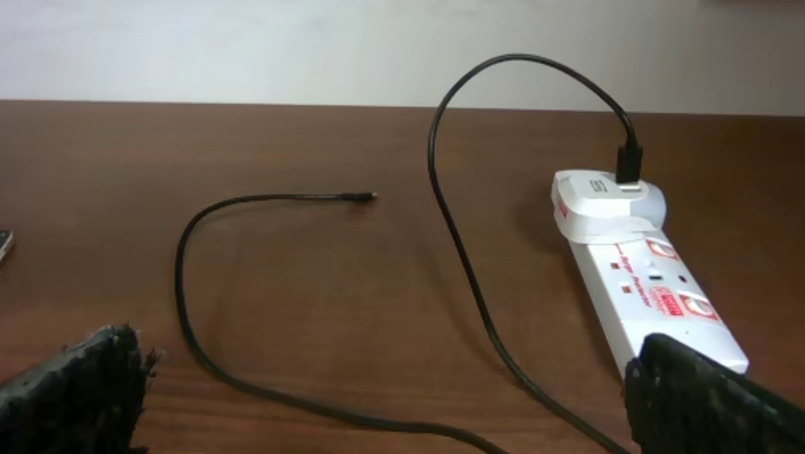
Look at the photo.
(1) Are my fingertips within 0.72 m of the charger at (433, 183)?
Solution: Yes.
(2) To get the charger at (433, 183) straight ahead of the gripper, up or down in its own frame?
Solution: Down.
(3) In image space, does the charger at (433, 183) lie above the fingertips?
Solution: Yes.
